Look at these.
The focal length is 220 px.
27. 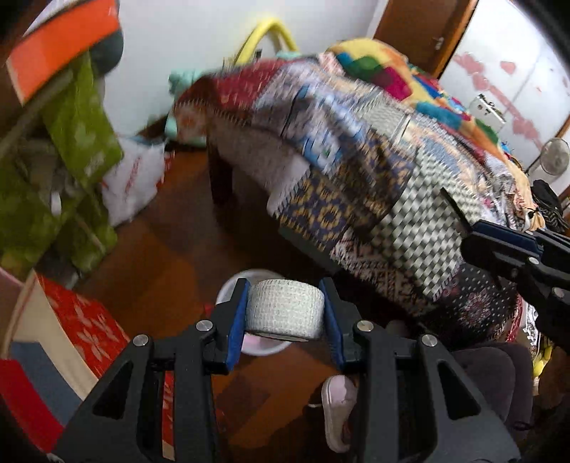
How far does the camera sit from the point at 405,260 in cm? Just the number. 33.8
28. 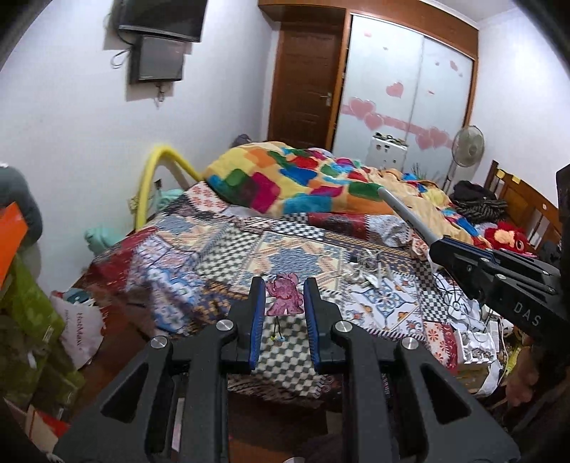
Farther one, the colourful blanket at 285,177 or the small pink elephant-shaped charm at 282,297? colourful blanket
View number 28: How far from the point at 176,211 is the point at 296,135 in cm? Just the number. 251.2
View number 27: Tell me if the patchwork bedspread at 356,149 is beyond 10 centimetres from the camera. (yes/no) Yes.
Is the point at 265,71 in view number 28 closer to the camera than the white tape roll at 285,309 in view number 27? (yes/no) No.
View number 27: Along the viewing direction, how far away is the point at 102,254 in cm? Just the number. 54.0
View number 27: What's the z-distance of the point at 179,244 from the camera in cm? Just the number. 65.5
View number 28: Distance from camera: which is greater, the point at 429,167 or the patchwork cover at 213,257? point at 429,167
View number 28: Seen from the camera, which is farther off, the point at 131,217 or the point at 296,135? point at 296,135
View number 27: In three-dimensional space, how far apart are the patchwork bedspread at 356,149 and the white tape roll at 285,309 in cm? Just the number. 30.3
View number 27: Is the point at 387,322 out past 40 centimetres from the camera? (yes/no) Yes.
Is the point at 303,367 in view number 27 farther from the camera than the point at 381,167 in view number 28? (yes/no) No.
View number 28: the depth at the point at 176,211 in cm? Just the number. 69.9
